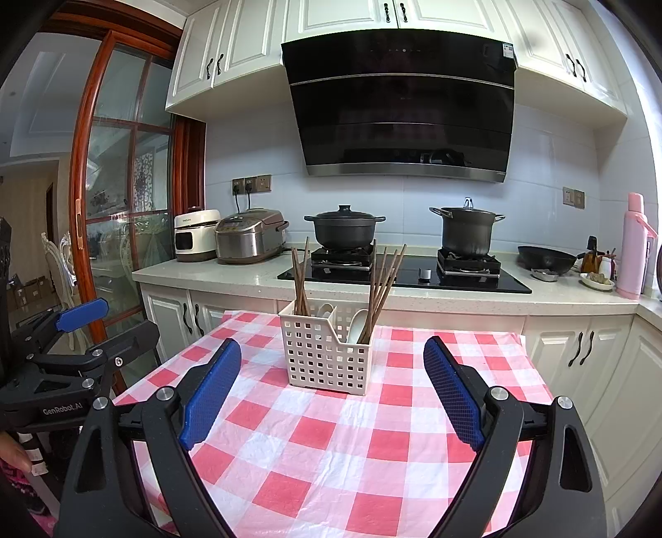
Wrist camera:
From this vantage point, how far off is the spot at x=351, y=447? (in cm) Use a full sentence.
From the lens, the spot at x=351, y=447 is about 29.6 centimetres away.
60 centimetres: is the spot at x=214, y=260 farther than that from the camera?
Yes.
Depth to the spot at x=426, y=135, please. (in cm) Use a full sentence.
Along the camera's viewing axis, the spot at x=426, y=135 is 87.3 centimetres out.
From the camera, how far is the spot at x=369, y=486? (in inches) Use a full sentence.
The distance between the lens and the spot at x=369, y=486 is 9.0 inches.
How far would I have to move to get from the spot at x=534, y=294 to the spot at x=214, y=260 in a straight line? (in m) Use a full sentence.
The estimated distance from the spot at x=214, y=260 to the spot at x=534, y=294 is 1.288 metres.
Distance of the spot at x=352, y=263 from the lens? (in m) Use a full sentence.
The distance from the camera to the spot at x=352, y=263 is 0.891 metres.
